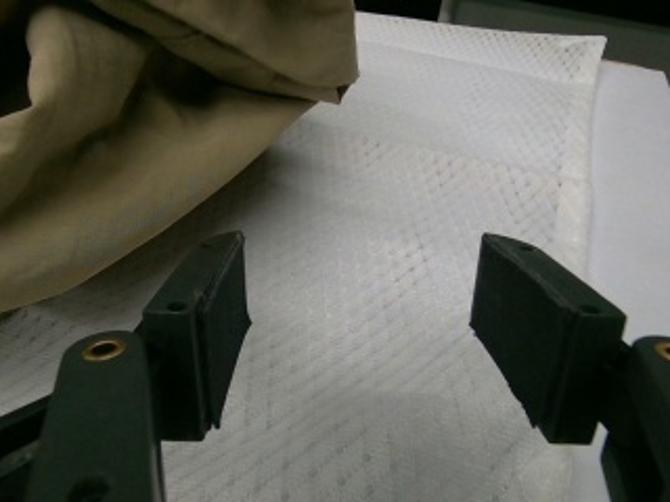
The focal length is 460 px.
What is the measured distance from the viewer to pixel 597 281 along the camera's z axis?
17.5 cm

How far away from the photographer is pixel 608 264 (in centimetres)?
18.2

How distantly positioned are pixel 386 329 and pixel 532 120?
0.169 metres

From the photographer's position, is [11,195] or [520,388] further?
[11,195]

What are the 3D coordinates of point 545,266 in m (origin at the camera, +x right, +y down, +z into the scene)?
(0.041, 0.003, 0.089)

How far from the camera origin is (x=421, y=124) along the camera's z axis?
0.247 meters

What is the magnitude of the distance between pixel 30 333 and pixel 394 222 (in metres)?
0.138

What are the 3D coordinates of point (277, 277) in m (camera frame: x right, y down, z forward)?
(-0.021, 0.010, 0.167)

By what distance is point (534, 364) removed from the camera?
83 mm

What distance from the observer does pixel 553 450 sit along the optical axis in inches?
5.05

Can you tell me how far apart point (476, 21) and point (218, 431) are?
163.4cm

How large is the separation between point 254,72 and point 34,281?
0.096 meters

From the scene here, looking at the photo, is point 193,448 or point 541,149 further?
point 541,149

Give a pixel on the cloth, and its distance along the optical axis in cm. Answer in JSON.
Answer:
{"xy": [36, 157], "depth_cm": 12.4}

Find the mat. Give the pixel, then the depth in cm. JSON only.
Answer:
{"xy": [423, 189], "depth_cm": 20.8}

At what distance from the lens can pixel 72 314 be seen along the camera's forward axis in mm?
150

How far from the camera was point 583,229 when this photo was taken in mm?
195

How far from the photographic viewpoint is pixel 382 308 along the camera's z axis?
0.160 m

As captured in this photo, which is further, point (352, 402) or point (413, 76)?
point (413, 76)
